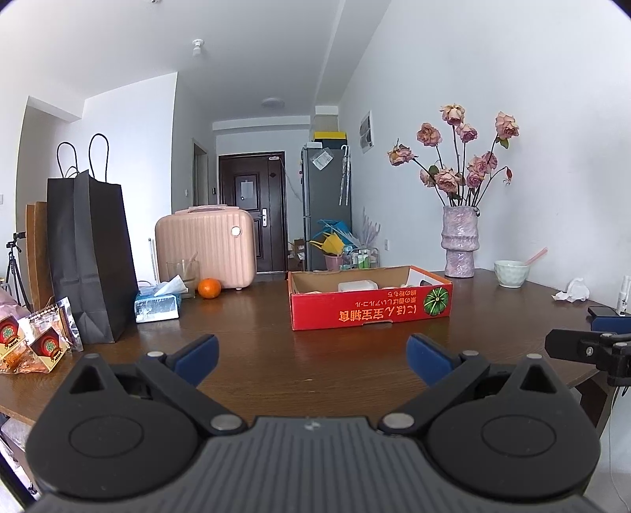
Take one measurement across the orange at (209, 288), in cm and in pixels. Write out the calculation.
Real size ≈ 7.0 cm
Edges: (196, 288), (222, 288)
Size in the image = 222 - 196 = 26 px
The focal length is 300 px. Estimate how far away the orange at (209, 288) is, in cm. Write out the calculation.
Distance from the camera = focal length × real size / size in the image = 300 × 7.0 / 26 = 80.8 cm
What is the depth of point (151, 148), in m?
2.60
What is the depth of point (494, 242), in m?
0.97
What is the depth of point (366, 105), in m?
2.49
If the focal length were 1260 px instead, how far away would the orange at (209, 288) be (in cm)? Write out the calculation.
Distance from the camera = focal length × real size / size in the image = 1260 × 7.0 / 26 = 339.2 cm
